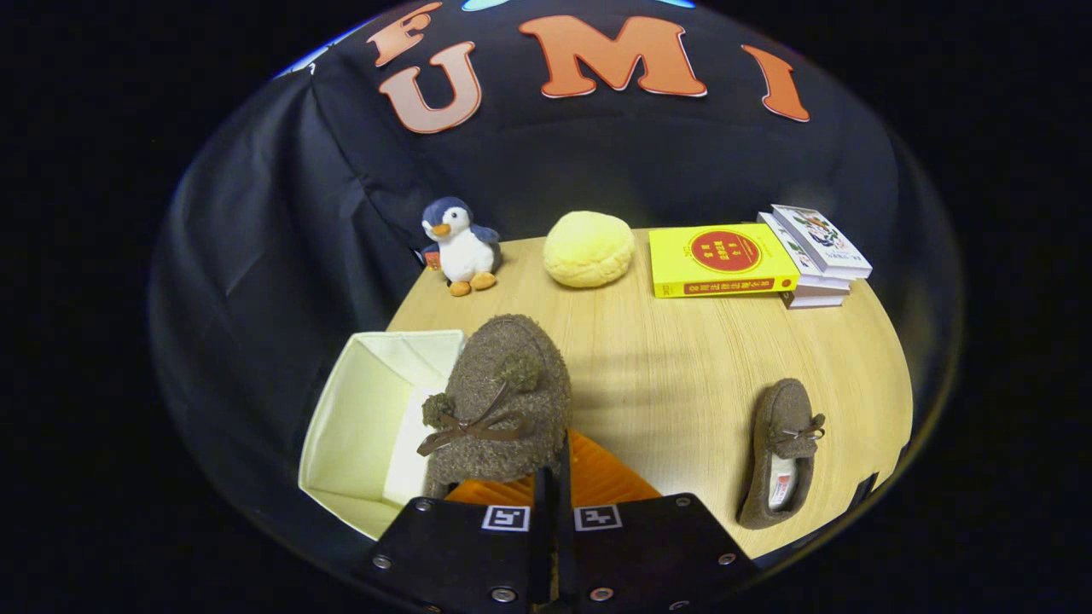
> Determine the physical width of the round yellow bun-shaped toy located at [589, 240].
Looks like 15.9 centimetres.
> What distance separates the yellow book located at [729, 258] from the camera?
About 41.5 centimetres from the camera.
